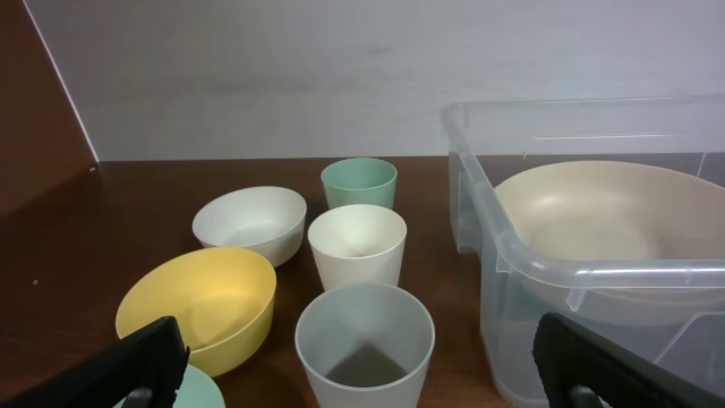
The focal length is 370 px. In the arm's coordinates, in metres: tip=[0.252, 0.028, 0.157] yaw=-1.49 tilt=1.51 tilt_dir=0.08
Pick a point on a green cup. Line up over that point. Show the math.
Green cup: pixel (360, 177)
Spot straight below the gripper: below the picture
Offset right in the picture ≈ -0.008 m
Offset up in the picture ≈ 0.305 m
Picture right, in the arm's axes = (cos(yaw), sin(yaw)) = (cos(-1.49), sin(-1.49)) = (0.081, -0.997)
Picture up, in the arm's axes = (-sin(yaw), cos(yaw)) = (0.997, 0.081)
Move = offset right × picture right + offset up × picture up = -0.008 × (0.081, -0.997) + 0.305 × (0.997, 0.081) = (0.303, 0.033) m
Goal = tip + move = (0.252, 0.028) + (0.303, 0.033) = (0.555, 0.061) m
Distance to move = √(0.303² + 0.033²) = 0.305 m
Lined up to begin with (within 0.02 m)? 0.305 ≥ 0.02, so no
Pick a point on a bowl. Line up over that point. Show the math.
Bowl: pixel (210, 288)
Spot straight below the gripper: below the picture
Offset right in the picture ≈ -0.150 m
Offset up in the picture ≈ 0.192 m
Picture right, in the arm's axes = (cos(yaw), sin(yaw)) = (cos(-1.49), sin(-1.49)) = (0.081, -0.997)
Picture up, in the arm's axes = (-sin(yaw), cos(yaw)) = (0.997, 0.081)
Move = offset right × picture right + offset up × picture up = -0.150 × (0.081, -0.997) + 0.192 × (0.997, 0.081) = (0.179, 0.165) m
Goal = tip + move = (0.252, 0.028) + (0.179, 0.165) = (0.431, 0.193) m
Distance to move = √(0.179² + 0.165²) = 0.243 m
Lined up to begin with (within 0.02 m)? 0.243 ≥ 0.02, so no
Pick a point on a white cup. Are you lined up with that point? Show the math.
White cup: pixel (356, 234)
Spot straight below the gripper: below the picture
Offset right in the picture ≈ -0.011 m
Offset up in the picture ≈ 0.208 m
Picture right, in the arm's axes = (cos(yaw), sin(yaw)) = (cos(-1.49), sin(-1.49)) = (0.081, -0.997)
Picture up, in the arm's axes = (-sin(yaw), cos(yaw)) = (0.997, 0.081)
Move = offset right × picture right + offset up × picture up = -0.011 × (0.081, -0.997) + 0.208 × (0.997, 0.081) = (0.206, 0.028) m
Goal = tip + move = (0.252, 0.028) + (0.206, 0.028) = (0.458, 0.056) m
Distance to move = √(0.206² + 0.028²) = 0.208 m
Lined up (within 0.02 m)? 0.208 ≥ 0.02, so no
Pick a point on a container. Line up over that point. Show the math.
Container: pixel (510, 136)
Spot straight below the gripper: below the picture
Offset right in the picture ≈ 0.156 m
Offset up in the picture ≈ 0.317 m
Picture right, in the arm's axes = (cos(yaw), sin(yaw)) = (cos(-1.49), sin(-1.49)) = (0.081, -0.997)
Picture up, in the arm's axes = (-sin(yaw), cos(yaw)) = (0.997, 0.081)
Move = offset right × picture right + offset up × picture up = 0.156 × (0.081, -0.997) + 0.317 × (0.997, 0.081) = (0.329, -0.130) m
Goal = tip + move = (0.252, 0.028) + (0.329, -0.130) = (0.581, -0.102) m
Distance to move = √(0.329² + (-0.130)²) = 0.354 m
Lined up to begin with (within 0.02 m)? 0.354 ≥ 0.02, so no
